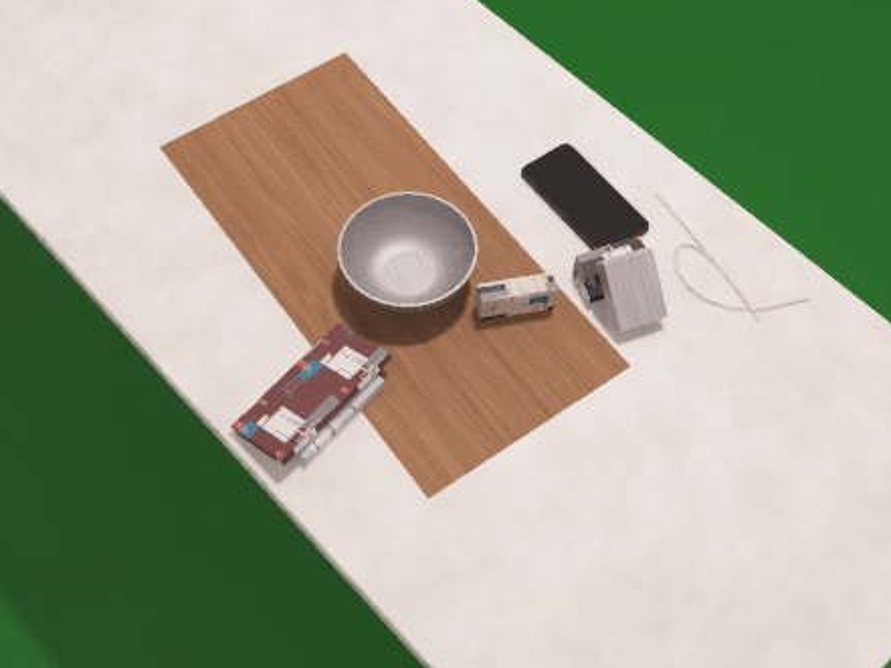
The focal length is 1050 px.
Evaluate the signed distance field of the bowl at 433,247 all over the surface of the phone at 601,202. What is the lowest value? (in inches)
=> approximately 4.8 in
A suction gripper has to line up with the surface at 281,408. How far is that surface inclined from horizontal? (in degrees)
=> approximately 15 deg
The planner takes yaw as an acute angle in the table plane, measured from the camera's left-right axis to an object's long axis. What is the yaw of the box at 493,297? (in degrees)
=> approximately 11 deg
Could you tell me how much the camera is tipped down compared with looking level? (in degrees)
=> approximately 58 deg
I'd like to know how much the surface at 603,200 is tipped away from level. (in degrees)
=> approximately 0 deg
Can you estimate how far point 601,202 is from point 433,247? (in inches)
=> approximately 8.1 in
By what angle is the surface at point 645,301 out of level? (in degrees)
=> approximately 39 deg
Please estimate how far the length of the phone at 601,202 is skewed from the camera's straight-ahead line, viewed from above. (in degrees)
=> approximately 37 deg
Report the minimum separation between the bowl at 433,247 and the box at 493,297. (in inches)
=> approximately 0.4 in
